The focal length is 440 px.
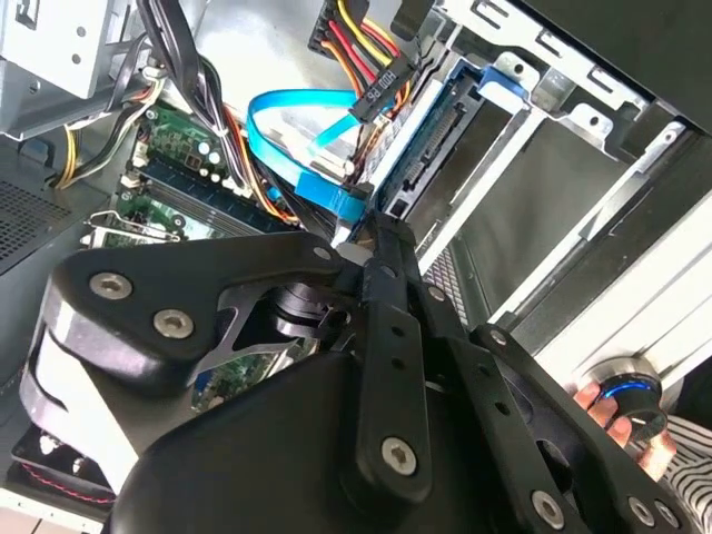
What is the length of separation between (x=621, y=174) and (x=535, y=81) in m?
0.050

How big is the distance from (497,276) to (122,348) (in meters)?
0.234

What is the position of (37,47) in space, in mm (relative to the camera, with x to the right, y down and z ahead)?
(-115, -79, 158)

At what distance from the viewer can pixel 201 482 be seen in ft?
0.178

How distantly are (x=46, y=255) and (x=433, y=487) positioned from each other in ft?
1.053

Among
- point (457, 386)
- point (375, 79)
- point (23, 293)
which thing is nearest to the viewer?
point (457, 386)

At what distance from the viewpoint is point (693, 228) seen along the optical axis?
1.154 ft

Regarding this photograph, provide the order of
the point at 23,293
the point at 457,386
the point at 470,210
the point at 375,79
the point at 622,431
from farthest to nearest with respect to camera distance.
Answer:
the point at 622,431 → the point at 23,293 → the point at 470,210 → the point at 375,79 → the point at 457,386

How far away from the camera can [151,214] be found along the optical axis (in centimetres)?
35.3

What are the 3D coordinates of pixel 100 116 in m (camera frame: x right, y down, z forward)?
(-0.145, -0.085, 0.251)

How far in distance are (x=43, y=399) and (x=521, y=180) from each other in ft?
0.921

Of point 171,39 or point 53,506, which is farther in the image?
point 53,506

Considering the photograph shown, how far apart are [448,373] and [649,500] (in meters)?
0.043

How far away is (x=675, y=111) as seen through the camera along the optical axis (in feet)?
0.481

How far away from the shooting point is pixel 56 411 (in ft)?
0.257

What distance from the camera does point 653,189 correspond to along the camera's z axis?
161 mm

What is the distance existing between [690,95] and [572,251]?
0.066 meters

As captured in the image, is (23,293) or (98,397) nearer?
(98,397)

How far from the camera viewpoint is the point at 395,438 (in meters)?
0.066

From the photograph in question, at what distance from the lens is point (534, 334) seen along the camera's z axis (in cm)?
19.6

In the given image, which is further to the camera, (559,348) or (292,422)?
(559,348)

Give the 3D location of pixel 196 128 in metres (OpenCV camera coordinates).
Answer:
(-0.113, -0.098, 0.316)

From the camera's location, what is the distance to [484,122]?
0.564 feet
